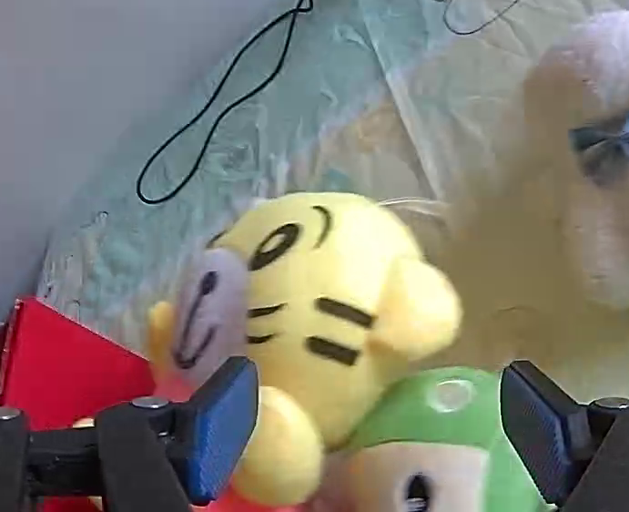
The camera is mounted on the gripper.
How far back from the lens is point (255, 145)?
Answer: ~553 millimetres
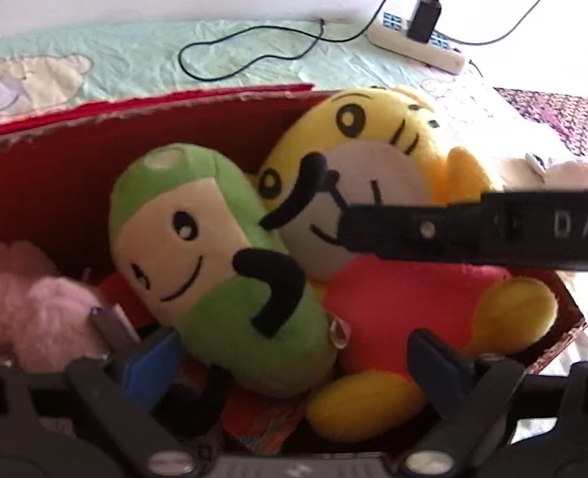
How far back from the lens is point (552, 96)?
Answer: ~1086 millimetres
